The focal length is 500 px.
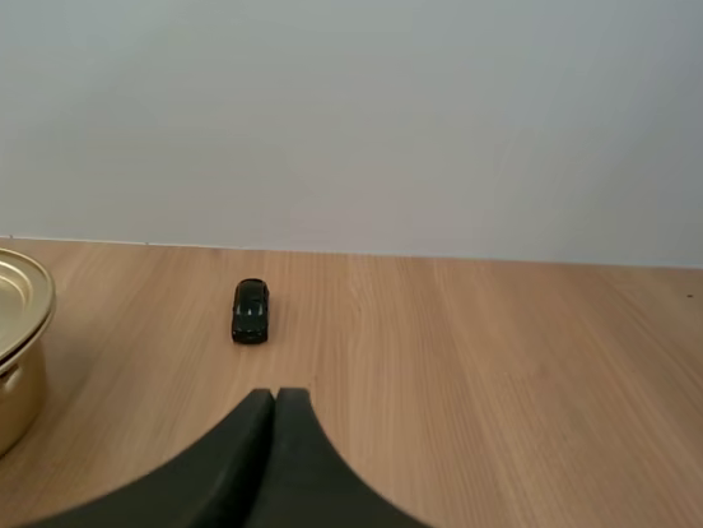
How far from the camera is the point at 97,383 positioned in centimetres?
32.1

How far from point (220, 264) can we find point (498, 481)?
1.010ft

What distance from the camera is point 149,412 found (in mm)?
302

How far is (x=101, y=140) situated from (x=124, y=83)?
5.9cm

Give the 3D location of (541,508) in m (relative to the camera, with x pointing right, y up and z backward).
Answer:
(0.103, -0.132, -0.265)

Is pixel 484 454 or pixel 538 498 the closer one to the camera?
pixel 538 498

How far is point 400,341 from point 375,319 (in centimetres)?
3.3

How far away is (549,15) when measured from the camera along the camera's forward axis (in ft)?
1.320

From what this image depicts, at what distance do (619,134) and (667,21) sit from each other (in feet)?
0.301

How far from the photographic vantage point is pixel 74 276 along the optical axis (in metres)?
0.433

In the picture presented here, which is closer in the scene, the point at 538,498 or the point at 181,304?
the point at 538,498

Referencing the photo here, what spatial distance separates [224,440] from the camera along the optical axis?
3.32 inches

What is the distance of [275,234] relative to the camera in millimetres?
492

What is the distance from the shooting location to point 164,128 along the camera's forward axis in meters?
0.436

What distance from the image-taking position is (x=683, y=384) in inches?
14.24

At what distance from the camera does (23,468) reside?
26.1cm

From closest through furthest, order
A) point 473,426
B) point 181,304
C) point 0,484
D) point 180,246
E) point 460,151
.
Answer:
1. point 0,484
2. point 473,426
3. point 181,304
4. point 460,151
5. point 180,246

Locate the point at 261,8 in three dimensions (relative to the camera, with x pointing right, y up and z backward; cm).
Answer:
(-7.1, 20.3, -39.2)

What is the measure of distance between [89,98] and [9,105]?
7.2cm

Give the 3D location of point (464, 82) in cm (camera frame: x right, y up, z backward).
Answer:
(9.5, 15.4, -42.5)

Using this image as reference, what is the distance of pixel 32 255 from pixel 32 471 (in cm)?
26.9

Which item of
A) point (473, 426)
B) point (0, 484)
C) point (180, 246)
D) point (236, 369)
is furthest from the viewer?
point (180, 246)
